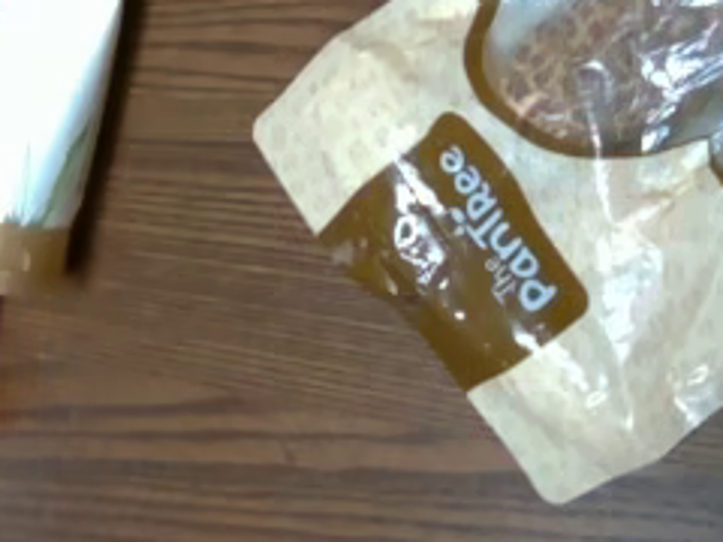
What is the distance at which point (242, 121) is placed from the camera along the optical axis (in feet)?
1.119

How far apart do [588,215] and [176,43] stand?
0.170 meters

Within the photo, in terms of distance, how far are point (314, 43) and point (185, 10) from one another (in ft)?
0.181

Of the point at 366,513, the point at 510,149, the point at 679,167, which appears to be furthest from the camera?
the point at 366,513

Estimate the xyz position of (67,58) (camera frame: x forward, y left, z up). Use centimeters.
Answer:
(33.8, 10.2, 7.4)

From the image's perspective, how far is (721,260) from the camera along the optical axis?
0.248 m

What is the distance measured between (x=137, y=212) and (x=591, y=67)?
0.184 metres

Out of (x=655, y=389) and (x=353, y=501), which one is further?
(x=353, y=501)

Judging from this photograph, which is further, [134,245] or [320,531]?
[134,245]

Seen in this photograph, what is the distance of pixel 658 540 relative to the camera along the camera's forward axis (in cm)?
28.8

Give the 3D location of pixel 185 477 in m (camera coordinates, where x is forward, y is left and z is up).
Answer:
(0.367, 0.066, -0.077)

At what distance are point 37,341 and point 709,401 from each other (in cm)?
26.1

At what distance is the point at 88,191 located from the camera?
14.80 inches

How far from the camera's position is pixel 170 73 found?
353 mm

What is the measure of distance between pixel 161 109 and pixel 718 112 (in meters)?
0.199

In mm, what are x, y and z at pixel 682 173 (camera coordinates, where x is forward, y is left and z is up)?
(248, -82, 25)

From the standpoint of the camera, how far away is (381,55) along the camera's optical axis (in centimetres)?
29.4

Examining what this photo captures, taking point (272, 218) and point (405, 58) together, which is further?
point (272, 218)

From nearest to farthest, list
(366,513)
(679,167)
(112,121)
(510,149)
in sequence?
(679,167) → (510,149) → (366,513) → (112,121)

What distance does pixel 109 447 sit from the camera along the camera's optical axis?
15.08 inches

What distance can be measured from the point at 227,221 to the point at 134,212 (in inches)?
1.68

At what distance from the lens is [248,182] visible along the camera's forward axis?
0.342 meters

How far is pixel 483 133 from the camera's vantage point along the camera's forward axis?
27.4cm
